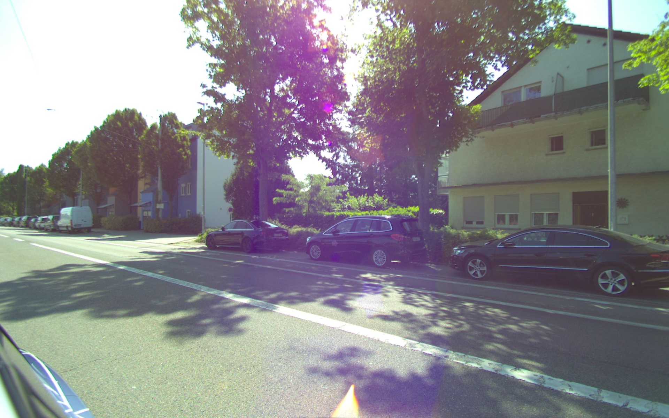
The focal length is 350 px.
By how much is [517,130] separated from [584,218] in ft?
16.8

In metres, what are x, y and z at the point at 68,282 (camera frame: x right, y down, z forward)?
(-5.70, 1.58, 7.59)

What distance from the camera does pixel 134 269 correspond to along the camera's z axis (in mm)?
9526

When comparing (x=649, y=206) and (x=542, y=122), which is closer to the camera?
(x=649, y=206)

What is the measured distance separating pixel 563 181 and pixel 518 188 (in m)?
2.45

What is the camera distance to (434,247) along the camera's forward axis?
12.2 m

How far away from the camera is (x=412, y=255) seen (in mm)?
10658

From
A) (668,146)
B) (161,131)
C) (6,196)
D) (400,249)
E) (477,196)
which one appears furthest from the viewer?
(6,196)

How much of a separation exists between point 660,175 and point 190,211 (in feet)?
114

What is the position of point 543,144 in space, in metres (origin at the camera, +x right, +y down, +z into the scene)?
(10.45, -3.02, 16.93)

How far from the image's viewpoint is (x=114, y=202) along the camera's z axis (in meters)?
43.0

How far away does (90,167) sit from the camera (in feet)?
128

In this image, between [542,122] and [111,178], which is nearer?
[542,122]

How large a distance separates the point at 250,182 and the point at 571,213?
19.2 meters

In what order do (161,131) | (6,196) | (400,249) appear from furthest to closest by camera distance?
(6,196) > (161,131) > (400,249)

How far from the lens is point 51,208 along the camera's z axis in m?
70.2

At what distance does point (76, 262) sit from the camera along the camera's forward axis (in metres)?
11.1

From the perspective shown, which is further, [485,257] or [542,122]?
[542,122]

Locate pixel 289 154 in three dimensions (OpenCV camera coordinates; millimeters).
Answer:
(-2415, -3109, 20759)

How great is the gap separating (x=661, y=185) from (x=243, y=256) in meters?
16.8

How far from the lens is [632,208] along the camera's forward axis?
14.3 m

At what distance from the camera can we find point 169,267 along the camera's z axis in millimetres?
9746

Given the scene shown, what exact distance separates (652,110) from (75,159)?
188ft
